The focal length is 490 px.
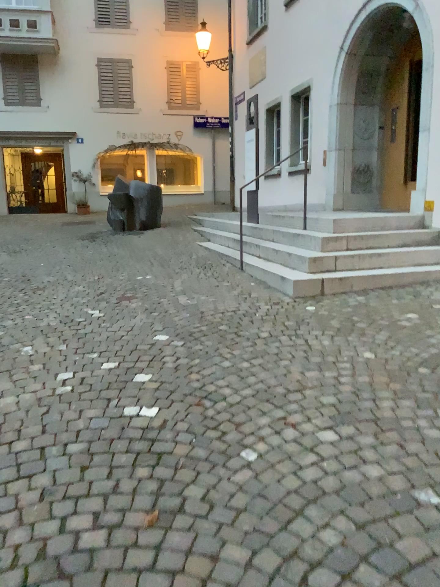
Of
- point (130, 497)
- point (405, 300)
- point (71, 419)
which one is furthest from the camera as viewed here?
point (405, 300)

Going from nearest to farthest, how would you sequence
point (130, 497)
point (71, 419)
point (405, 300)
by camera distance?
1. point (130, 497)
2. point (71, 419)
3. point (405, 300)

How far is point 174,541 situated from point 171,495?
0.25 meters

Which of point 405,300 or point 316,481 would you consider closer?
point 316,481

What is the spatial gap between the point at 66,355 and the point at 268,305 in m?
1.92

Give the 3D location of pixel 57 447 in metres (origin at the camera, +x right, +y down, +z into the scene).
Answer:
(-0.77, 0.76, 2.30)

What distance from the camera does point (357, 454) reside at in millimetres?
2205

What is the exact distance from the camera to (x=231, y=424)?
2.50 meters

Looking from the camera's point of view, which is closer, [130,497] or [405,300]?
[130,497]

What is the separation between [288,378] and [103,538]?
155cm

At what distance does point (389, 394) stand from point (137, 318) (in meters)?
2.27

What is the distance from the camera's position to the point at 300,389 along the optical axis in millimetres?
2844

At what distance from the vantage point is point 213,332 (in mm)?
3855

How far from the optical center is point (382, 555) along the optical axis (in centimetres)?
164

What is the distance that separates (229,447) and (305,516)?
1.80 ft

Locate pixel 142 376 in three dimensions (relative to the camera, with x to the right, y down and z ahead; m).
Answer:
(-0.49, 0.57, 3.09)

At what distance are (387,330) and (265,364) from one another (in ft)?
3.82

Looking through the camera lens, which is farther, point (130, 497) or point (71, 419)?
point (71, 419)

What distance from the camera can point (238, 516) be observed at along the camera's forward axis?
1.85 metres

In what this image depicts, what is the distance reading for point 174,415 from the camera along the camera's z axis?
2.60 meters

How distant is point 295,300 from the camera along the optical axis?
183 inches

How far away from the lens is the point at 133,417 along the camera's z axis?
8.44 ft

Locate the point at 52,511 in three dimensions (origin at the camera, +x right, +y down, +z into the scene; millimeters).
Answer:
(-644, 868, 1878)
